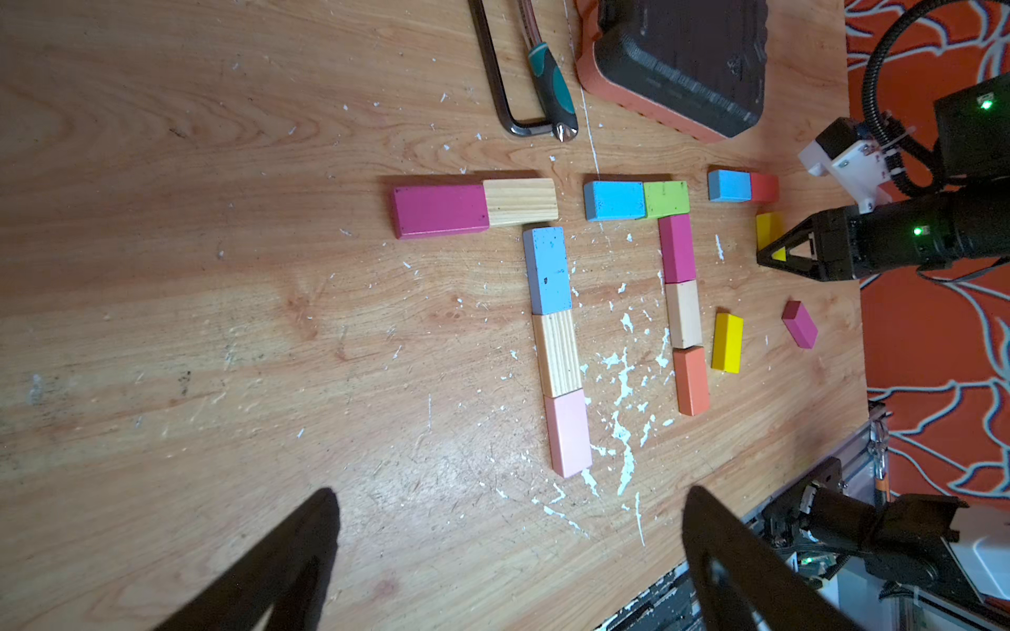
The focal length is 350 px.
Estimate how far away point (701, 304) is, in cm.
37.5
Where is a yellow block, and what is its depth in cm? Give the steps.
Position in the image: (727, 347)
Edge pixels: (725, 371), (730, 314)
Span in pixels = √((730 − 725)² + (371 − 314)²) = 57 px
Real span ≈ 5.8 cm
Distance = focal length × real span ÷ span in pixels = 350 × 5.8 ÷ 57 = 35.6 cm
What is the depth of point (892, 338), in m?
0.605
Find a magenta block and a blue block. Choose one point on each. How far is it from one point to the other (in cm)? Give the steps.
Magenta block: pixel (433, 211), depth ≈ 22.3 cm
Blue block: pixel (542, 240), depth ≈ 26.2 cm
Difference in the image plane ≈ 7.3 cm
Depth difference = 26.2 − 22.3 = 3.9 cm
Straight-line distance = √(difference in the image plane² + depth difference²) = √(7.3² + 3.9²) = 8.3 cm
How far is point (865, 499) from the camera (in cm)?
57.2
